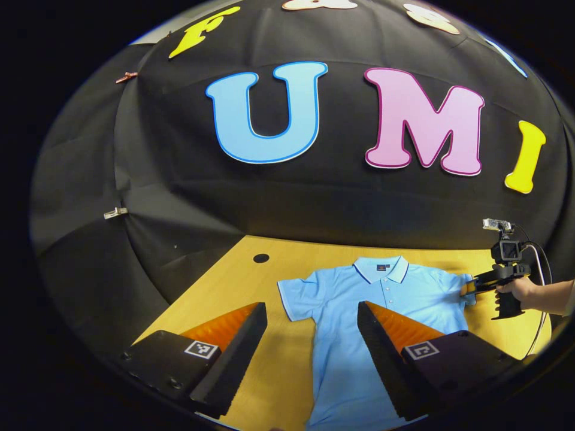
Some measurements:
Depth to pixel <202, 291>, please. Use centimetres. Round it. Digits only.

46

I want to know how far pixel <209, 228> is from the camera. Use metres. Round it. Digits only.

0.69

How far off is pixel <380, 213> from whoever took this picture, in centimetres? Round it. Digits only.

50

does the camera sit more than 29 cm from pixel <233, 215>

Yes

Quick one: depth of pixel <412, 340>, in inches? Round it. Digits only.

3

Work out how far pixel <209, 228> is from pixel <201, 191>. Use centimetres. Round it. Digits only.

17

